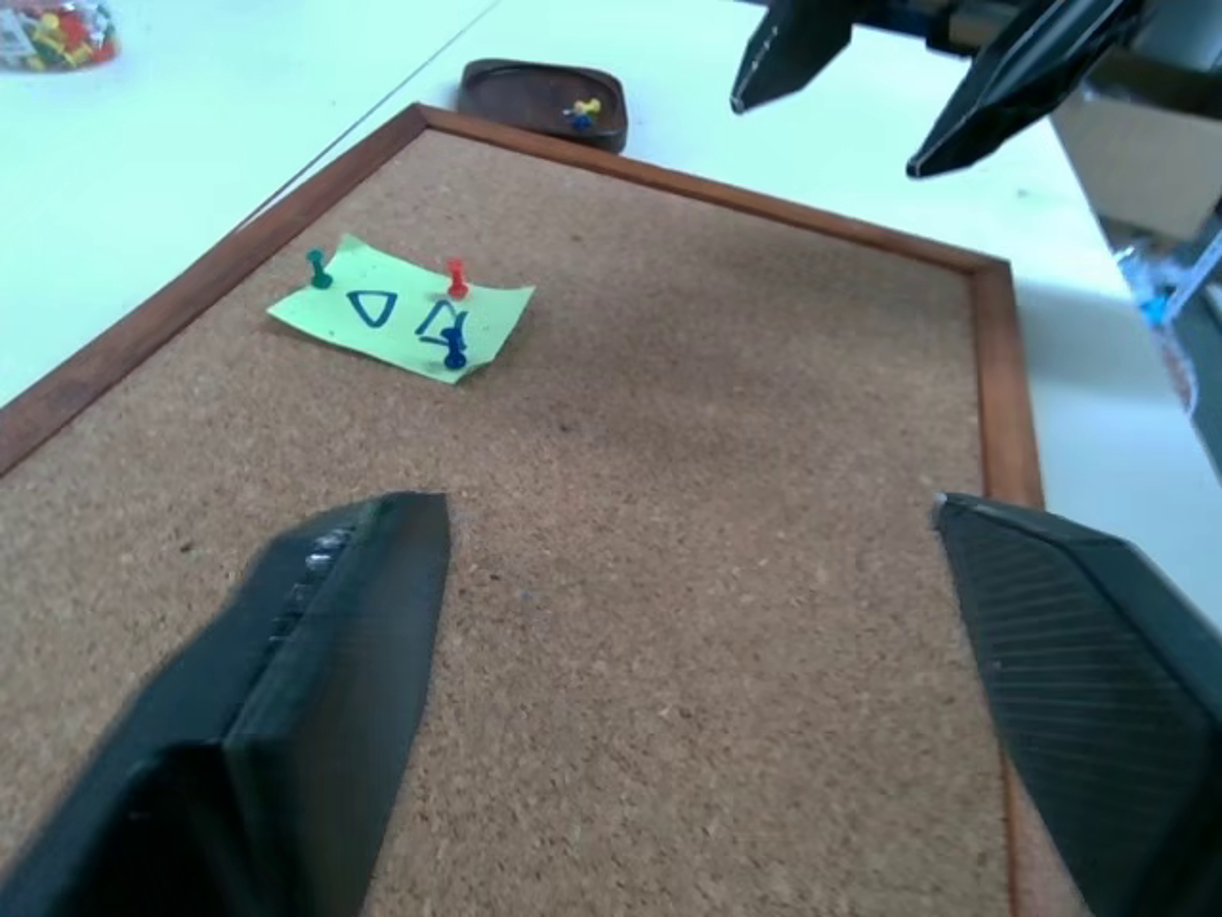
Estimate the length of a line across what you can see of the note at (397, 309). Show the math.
Physical size ≈ 7.2 cm
Edge pixels: (310, 284), (505, 340)
Size in the image = sqrt((505 - 310)^2 + (340 - 284)^2) = 203 px
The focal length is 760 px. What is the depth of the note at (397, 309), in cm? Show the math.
Distance = focal length * physical size / size in the image = 760 * 7.2 / 203 = 27.0 cm
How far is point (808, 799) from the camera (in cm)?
16.3
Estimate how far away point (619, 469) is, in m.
0.224
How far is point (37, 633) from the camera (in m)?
0.168
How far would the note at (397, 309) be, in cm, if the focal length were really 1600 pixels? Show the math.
Distance = focal length * physical size / size in the image = 1600 * 7.2 / 203 = 56.7 cm
